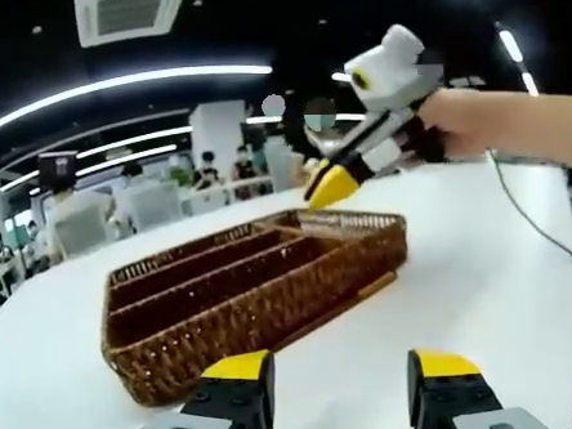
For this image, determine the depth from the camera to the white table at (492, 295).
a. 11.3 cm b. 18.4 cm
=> b
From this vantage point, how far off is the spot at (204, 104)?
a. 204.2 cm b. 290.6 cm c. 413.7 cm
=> c
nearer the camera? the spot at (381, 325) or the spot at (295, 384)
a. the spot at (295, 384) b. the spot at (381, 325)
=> a
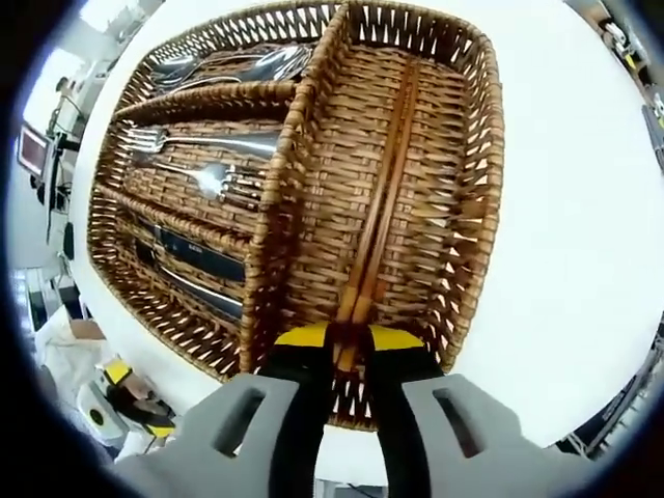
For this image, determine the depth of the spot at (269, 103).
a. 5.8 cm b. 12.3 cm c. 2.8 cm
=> b
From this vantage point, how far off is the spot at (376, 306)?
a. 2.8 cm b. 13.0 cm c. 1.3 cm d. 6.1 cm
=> b
